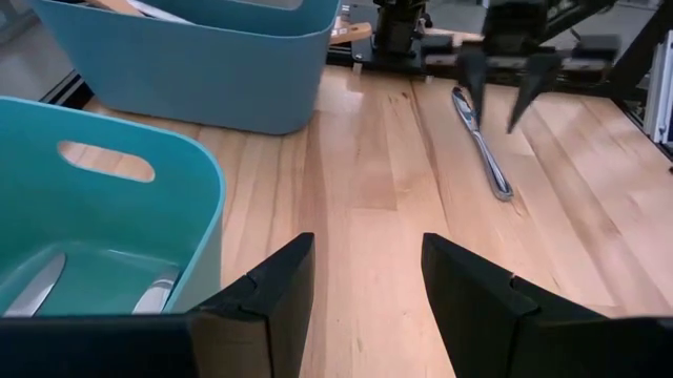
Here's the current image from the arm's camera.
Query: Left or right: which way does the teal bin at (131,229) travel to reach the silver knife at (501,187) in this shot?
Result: right
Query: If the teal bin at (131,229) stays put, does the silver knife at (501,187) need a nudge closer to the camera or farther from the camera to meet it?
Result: closer
